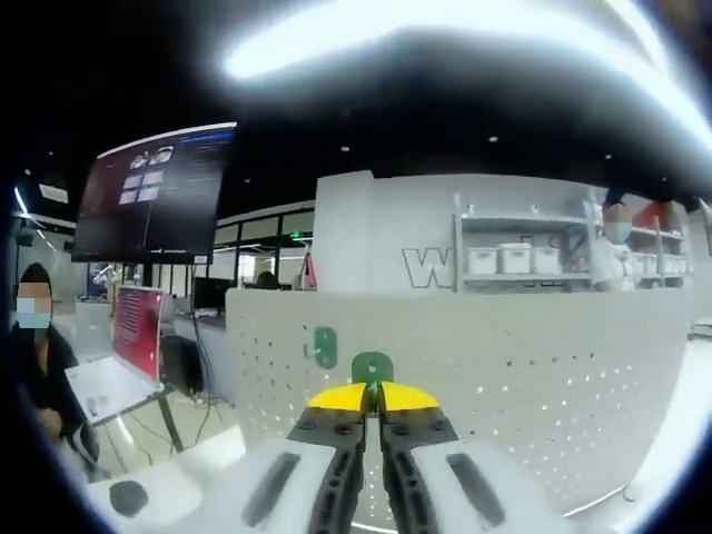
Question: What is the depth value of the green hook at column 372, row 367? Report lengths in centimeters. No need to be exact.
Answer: about 13 cm

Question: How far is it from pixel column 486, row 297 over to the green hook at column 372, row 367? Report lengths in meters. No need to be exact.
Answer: about 0.12 m

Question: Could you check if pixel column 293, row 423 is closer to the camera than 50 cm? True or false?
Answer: true

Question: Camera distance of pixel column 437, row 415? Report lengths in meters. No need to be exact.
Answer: about 0.07 m

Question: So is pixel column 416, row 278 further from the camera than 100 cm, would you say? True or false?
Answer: true

